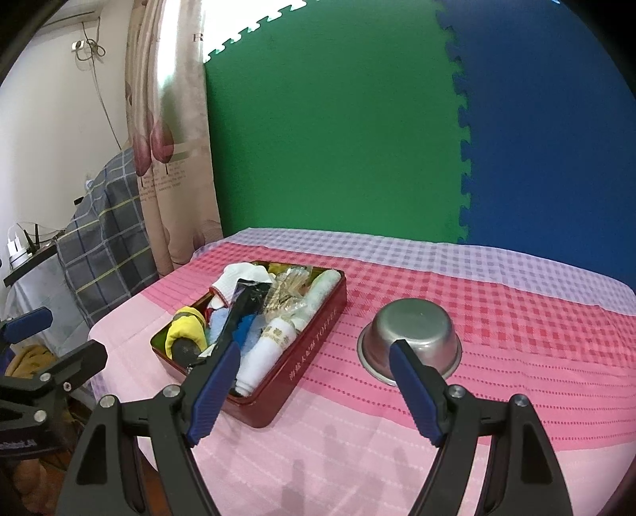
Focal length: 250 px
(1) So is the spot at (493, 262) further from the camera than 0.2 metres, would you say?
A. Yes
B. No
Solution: A
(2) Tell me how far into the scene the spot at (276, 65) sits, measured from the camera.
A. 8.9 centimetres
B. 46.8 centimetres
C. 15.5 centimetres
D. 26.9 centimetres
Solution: B
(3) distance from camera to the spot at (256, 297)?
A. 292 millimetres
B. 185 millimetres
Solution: A
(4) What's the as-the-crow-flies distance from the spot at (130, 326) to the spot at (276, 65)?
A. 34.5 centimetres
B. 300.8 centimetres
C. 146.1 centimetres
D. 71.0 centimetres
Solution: D
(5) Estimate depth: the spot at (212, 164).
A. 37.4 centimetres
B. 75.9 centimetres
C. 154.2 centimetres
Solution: B
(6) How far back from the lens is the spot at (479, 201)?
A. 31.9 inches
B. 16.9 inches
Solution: B
